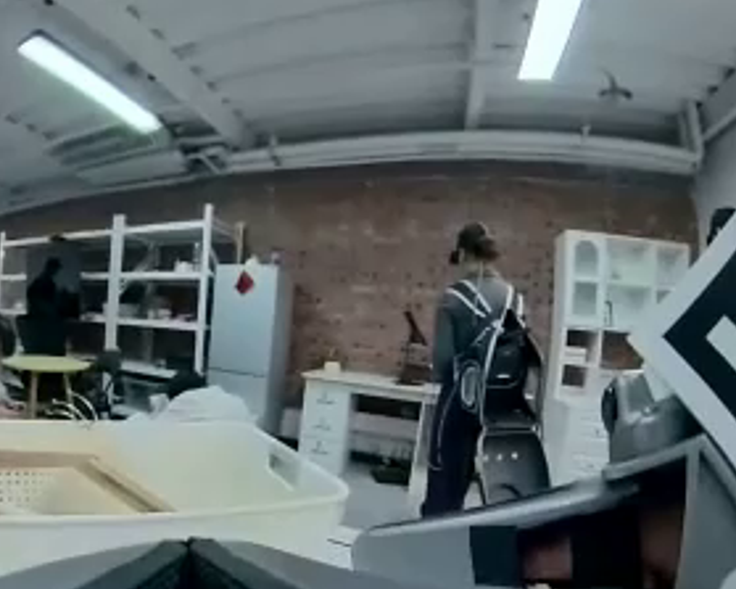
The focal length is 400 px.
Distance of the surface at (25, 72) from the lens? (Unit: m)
2.193 m.
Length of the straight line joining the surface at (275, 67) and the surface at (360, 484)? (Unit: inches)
approx 125.0 in
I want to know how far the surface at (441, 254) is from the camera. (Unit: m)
I'd estimate 3.652 m.
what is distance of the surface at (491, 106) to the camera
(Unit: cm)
Approximately 345.2 cm.
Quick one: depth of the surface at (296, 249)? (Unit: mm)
About 3758 mm.
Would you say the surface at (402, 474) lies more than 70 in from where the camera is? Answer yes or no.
yes
